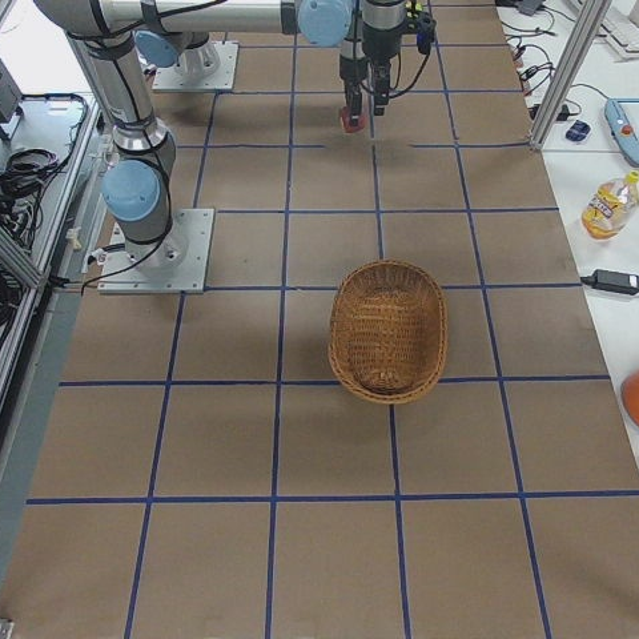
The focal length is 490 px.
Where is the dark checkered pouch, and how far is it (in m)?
(578, 131), 1.521 m
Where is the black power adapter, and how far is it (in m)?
(627, 284), 1.253 m
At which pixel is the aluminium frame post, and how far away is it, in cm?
(581, 32), 111.7 cm
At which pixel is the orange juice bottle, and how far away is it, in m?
(613, 203), 1.243 m
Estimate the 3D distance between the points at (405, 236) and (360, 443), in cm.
54.6
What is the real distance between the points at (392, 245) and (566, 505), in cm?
68.6
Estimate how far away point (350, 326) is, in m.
1.108
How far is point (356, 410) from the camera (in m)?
1.034
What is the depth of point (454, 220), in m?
1.279
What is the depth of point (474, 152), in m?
1.404
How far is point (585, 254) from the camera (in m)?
1.316
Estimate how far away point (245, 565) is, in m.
0.890
